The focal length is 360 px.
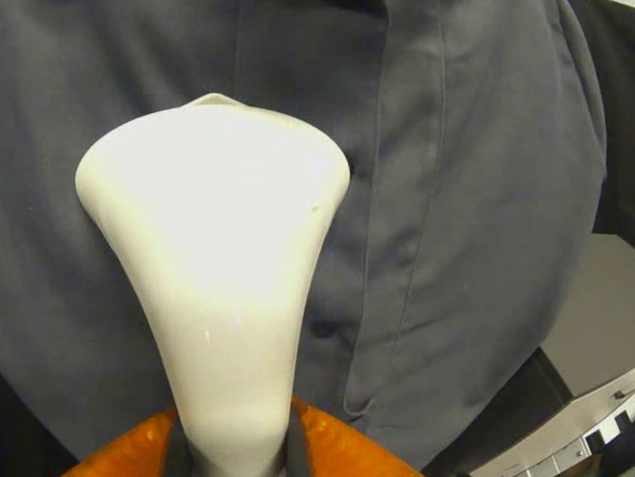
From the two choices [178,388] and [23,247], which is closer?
[178,388]

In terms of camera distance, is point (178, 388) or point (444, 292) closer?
point (178, 388)

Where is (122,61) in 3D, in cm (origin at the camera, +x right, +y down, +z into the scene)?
(-7.1, -8.2, 11.1)

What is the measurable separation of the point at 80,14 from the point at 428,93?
0.533 feet

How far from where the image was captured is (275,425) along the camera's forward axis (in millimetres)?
109

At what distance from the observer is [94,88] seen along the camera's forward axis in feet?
0.368

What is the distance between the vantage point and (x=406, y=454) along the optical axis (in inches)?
12.58

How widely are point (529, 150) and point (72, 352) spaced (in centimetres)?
31.6

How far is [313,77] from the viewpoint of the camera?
143 mm

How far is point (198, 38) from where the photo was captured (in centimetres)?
11.7

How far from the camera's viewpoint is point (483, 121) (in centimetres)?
18.7

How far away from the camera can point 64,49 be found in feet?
0.315

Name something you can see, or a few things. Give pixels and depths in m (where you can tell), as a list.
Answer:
- grey shirt (459, 212): 0.208 m
- garment steamer (214, 212)

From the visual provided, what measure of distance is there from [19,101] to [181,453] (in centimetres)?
16.4

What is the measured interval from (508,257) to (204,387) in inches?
8.83

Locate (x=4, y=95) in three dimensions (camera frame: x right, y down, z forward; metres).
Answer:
(-0.119, -0.071, 0.094)

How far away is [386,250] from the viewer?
0.198 meters

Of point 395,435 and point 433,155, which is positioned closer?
point 433,155
